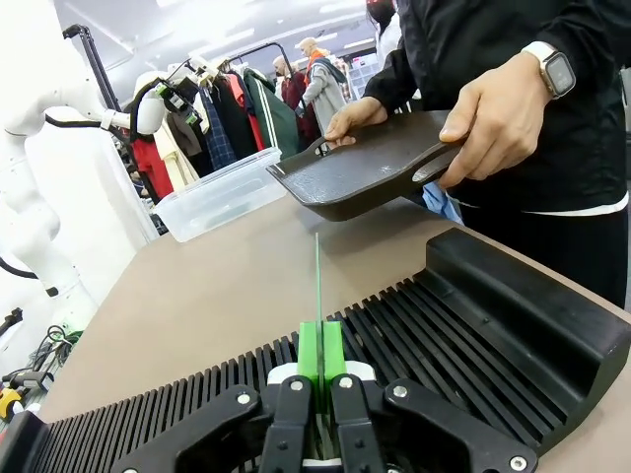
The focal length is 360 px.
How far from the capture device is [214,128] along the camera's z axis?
5.987 ft

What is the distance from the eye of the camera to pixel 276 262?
482 mm

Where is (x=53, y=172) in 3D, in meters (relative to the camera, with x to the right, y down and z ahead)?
(-1.483, -0.406, 1.600)

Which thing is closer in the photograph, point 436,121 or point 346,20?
point 436,121

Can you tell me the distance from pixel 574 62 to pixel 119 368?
0.601m

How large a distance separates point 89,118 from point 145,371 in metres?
0.798

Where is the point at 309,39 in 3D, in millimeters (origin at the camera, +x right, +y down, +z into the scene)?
(-65, -1915, 2955)

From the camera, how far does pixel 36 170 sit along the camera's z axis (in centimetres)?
154.9

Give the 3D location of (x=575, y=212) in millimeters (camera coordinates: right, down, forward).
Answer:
(327, -41, 364)

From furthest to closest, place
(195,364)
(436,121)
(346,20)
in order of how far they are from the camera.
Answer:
(346,20) → (436,121) → (195,364)

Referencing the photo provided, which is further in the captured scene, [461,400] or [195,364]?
[195,364]

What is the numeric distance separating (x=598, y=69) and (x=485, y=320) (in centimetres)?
31.3

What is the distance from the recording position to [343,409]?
0.092 m

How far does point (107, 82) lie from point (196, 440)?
2509 millimetres

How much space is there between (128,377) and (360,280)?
0.275m

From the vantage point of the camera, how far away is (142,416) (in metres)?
0.238

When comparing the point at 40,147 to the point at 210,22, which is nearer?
the point at 40,147

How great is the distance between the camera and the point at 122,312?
1.771 ft

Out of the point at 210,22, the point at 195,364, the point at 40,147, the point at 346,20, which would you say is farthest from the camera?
the point at 346,20

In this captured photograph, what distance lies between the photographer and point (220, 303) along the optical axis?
16.94 inches

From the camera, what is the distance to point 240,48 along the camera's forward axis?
5493 mm

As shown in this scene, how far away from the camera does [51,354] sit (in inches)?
29.73

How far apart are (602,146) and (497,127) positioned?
195 millimetres
